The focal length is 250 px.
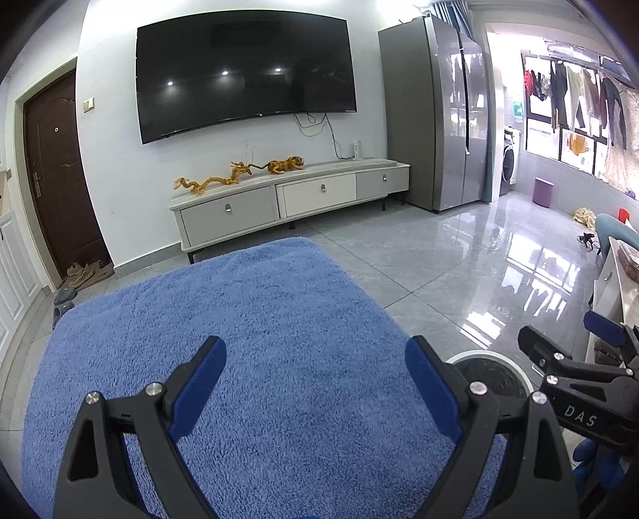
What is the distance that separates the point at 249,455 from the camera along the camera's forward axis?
0.497 ft

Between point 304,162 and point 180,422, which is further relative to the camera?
point 304,162

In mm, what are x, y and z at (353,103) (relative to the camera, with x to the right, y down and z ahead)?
(288, -1287, 1580)

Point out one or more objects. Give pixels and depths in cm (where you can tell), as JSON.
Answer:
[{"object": "brown door", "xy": [60, 180]}, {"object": "bin", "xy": [491, 371], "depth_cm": 41.5}]

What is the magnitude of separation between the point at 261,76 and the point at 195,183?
0.827m

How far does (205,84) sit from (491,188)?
271.2 centimetres

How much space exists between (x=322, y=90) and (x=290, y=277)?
1.688 m

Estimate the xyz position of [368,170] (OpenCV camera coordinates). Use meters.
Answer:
(0.386, -0.728, 1.685)

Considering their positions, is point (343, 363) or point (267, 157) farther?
point (267, 157)

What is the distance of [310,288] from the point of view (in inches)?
13.24

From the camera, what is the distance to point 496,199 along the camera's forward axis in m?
2.159

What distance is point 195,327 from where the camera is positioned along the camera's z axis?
0.282 m

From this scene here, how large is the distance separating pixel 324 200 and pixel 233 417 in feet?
5.146

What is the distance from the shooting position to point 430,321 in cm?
87.9

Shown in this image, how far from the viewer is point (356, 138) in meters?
1.820

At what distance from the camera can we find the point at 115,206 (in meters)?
1.158

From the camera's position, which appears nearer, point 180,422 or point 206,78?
point 180,422

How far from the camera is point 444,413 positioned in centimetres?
6.6
